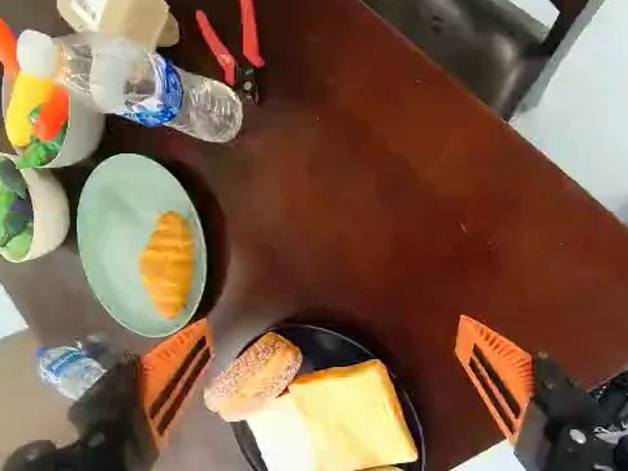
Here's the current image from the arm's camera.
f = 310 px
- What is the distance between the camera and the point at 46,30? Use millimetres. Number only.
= 521
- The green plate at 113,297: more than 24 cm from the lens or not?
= yes
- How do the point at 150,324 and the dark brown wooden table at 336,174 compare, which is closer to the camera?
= dark brown wooden table at 336,174
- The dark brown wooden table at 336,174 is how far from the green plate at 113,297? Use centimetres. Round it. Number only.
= 40
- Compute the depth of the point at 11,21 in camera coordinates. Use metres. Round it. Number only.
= 0.57
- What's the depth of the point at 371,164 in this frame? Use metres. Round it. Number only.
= 0.31
